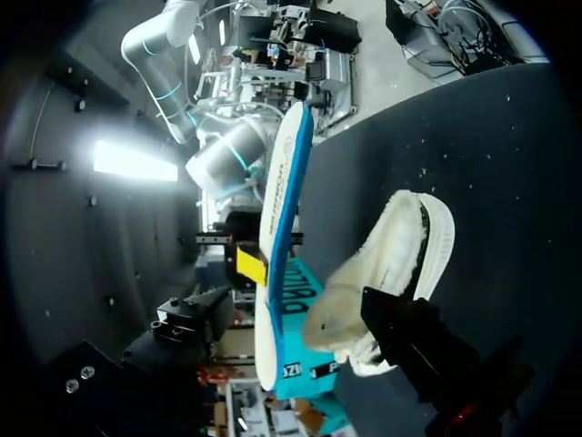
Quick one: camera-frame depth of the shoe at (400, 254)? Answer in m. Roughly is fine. 0.21
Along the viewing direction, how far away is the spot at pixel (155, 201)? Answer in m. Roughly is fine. 3.65
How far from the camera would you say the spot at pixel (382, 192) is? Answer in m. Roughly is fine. 0.26
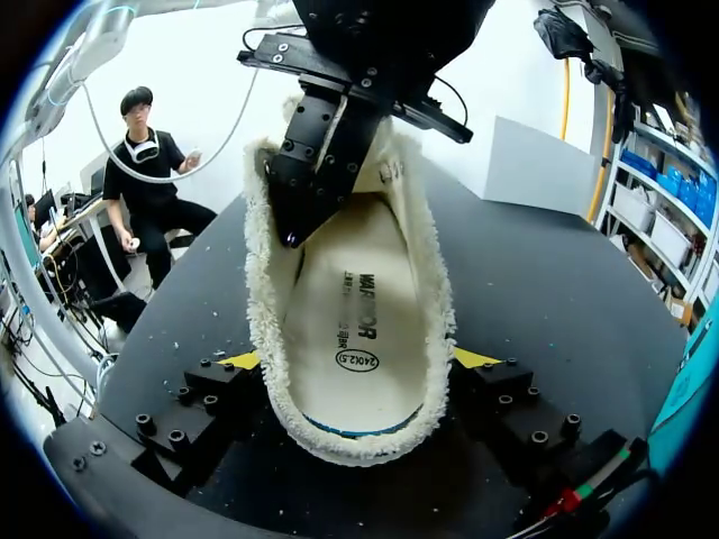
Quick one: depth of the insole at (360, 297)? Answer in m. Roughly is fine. 0.13
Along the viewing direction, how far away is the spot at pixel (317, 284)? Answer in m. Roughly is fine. 0.13
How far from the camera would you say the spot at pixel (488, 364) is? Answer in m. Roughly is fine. 0.08
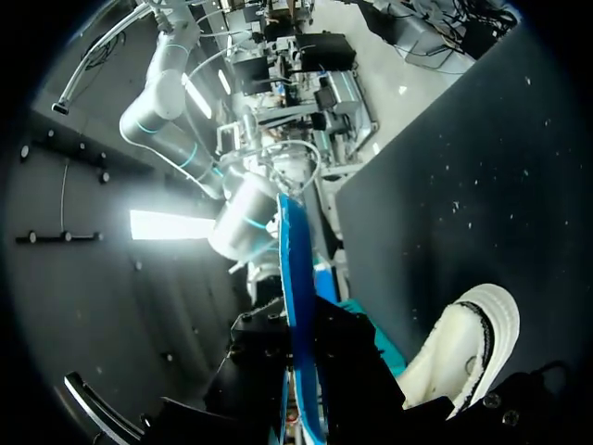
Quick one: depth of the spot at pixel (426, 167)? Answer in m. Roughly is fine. 0.18
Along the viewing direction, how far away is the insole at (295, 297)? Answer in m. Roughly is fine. 0.09
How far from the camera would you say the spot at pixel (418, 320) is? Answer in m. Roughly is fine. 0.24
